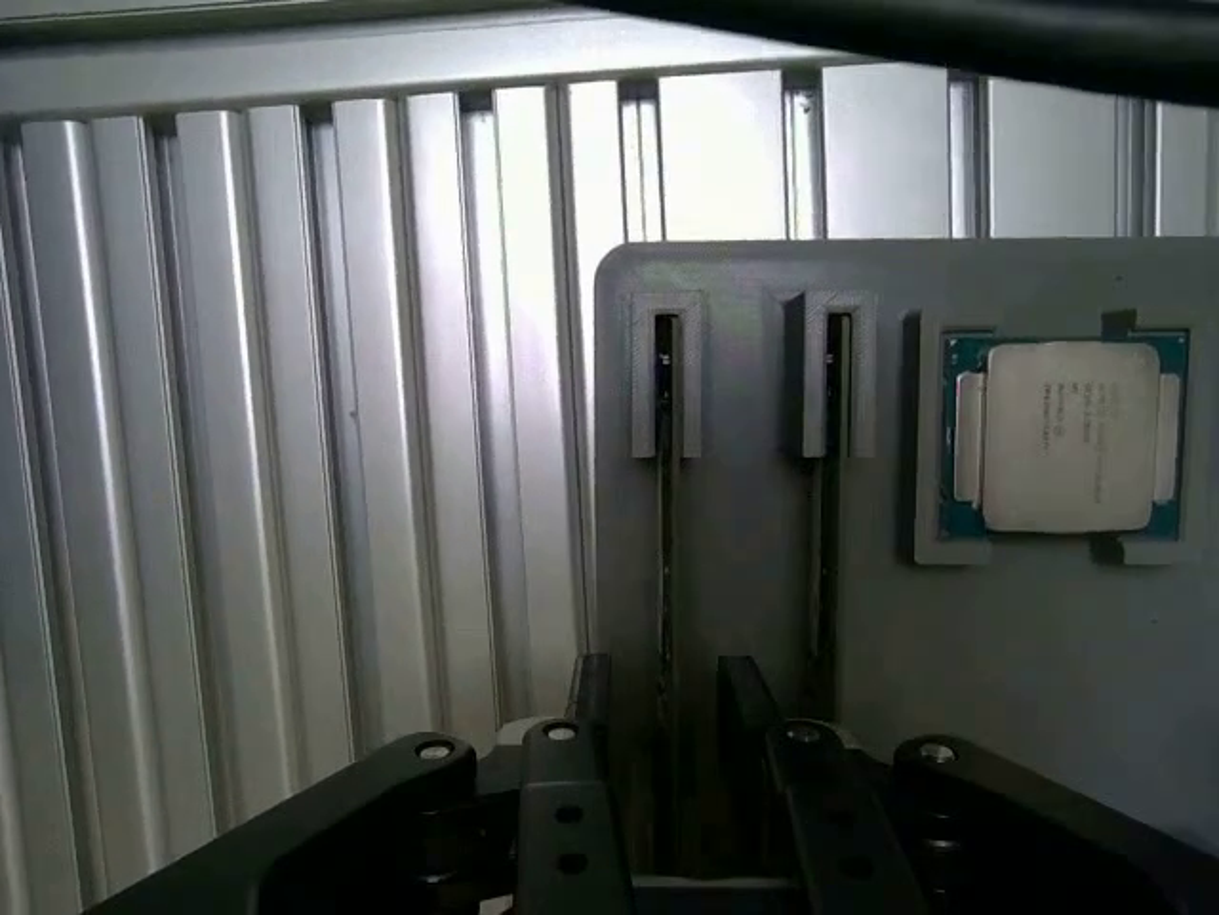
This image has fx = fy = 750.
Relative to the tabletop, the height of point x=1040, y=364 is 2.3 cm.
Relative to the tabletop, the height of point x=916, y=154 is 0.0 cm.
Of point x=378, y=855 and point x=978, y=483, point x=378, y=855 is higher.
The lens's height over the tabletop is 19.1 cm.
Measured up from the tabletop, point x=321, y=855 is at 11.4 cm.
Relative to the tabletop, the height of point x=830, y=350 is 2.9 cm.
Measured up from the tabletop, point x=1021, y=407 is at 2.3 cm.
